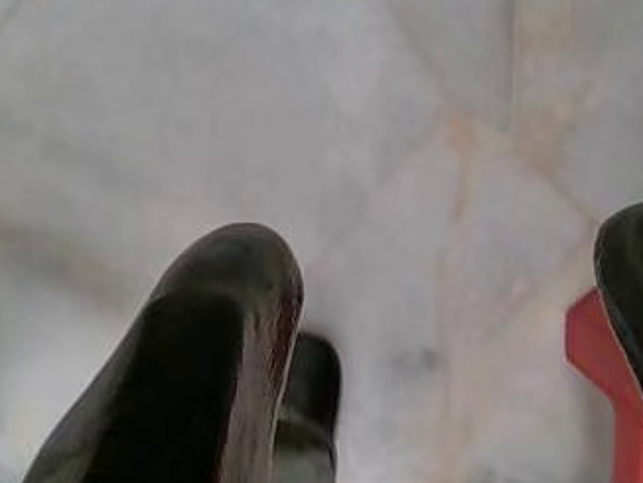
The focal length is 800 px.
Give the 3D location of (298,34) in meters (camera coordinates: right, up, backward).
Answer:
(-0.018, 0.165, -0.630)

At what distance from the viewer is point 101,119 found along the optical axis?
641mm

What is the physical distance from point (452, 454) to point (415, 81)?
0.300m

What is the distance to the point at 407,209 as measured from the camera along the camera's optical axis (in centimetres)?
63.5

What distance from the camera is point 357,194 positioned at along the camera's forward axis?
63.6 centimetres

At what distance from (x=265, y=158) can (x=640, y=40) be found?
311 millimetres

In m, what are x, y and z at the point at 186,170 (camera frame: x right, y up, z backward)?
(-0.108, 0.057, -0.642)

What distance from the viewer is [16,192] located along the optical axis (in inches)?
25.54

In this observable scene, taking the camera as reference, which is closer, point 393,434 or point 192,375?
point 192,375

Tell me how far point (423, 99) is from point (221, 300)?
1.886 ft

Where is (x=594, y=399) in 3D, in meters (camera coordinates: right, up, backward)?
(0.218, -0.126, -0.638)

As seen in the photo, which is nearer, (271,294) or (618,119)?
(271,294)

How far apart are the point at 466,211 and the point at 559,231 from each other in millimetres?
75

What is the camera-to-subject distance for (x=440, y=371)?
25.27 inches

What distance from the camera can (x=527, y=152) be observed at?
2.064 ft

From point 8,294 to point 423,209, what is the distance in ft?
1.132

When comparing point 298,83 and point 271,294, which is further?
point 298,83

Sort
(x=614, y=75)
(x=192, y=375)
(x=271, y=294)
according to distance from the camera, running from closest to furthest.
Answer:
(x=192, y=375) < (x=271, y=294) < (x=614, y=75)

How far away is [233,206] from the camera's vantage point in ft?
2.106

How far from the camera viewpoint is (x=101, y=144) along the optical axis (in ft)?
2.109

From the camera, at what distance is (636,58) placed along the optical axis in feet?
2.045

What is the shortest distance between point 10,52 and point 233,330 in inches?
25.18

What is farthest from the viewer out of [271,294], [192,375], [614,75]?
[614,75]
